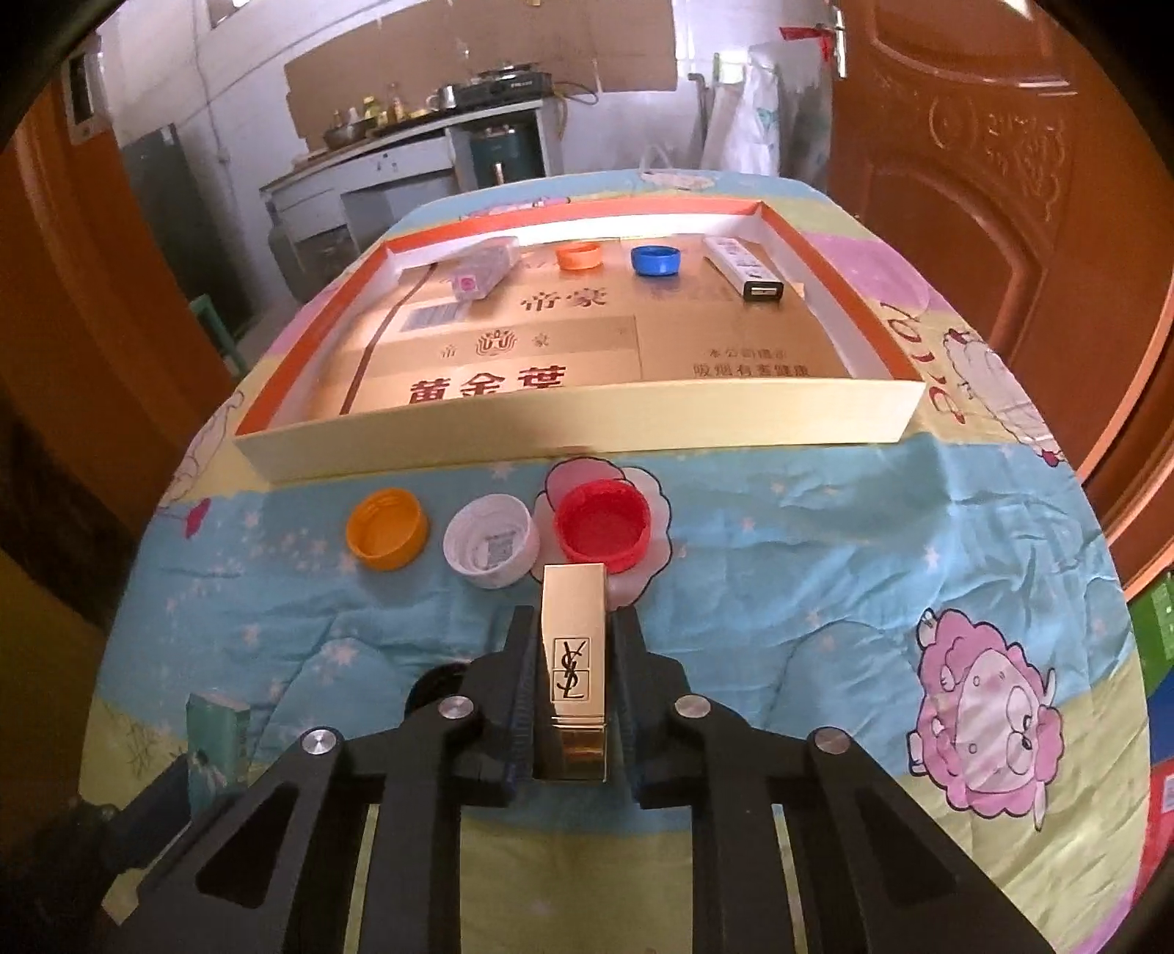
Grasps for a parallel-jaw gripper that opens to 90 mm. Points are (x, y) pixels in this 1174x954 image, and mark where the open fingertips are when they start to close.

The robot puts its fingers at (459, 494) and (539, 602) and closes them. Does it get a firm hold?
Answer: Yes

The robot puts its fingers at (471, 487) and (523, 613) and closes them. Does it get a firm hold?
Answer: Yes

